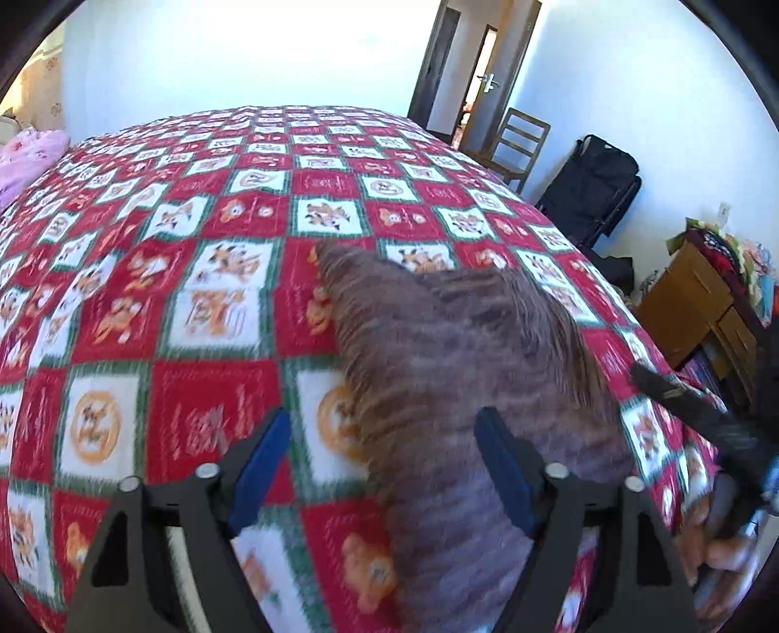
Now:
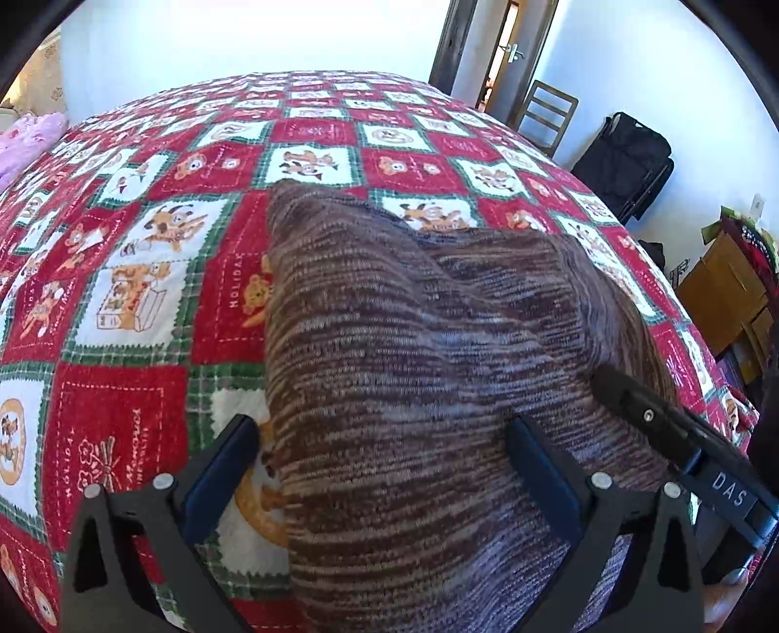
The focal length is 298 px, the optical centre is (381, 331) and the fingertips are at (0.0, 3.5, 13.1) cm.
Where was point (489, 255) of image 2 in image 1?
[461, 286]
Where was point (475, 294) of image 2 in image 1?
[454, 312]
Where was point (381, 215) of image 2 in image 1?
[394, 265]
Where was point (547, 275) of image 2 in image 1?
[497, 297]
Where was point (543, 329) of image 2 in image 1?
[495, 329]
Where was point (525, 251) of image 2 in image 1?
[484, 282]
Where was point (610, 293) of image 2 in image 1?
[547, 306]
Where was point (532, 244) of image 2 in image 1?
[489, 277]
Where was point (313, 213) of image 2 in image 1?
[357, 266]
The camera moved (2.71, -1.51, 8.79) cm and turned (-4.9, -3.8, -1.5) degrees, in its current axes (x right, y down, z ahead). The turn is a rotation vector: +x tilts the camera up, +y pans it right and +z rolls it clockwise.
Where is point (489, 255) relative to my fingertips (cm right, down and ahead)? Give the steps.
Same point in image 1: (461, 286)
Lens distortion: small
Corrected for the turn = (461, 286) rotated by (4.9, 3.8, 1.5) degrees = (486, 261)
Disparity in y = 261 − 255 = 6 px, too small to triangulate
Depth ≈ 13.2 cm
Right of the camera ≈ 5.1 cm
Down from the camera ≈ -3.6 cm
Offset = (right, down, depth) − fingertips = (5.1, -3.6, 13.2) − (0.0, 3.5, 13.1) = (5.1, -7.1, 0.1) cm
Is that point where the fingertips would close? no
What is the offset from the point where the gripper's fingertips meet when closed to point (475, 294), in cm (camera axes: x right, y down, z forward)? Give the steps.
Same point in image 1: (454, 312)
Lens distortion: small
Corrected for the turn = (454, 312) rotated by (4.9, 3.8, 1.5) degrees = (477, 288)
Disparity in y = 288 − 294 = -6 px, too small to triangulate
Depth ≈ 11.8 cm
Right of the camera ≈ 3.9 cm
Down from the camera ≈ -1.5 cm
Offset = (right, down, depth) − fingertips = (3.9, -1.5, 11.8) − (0.0, 3.5, 13.1) = (3.9, -5.0, -1.3) cm
Is that point where the fingertips would close? no
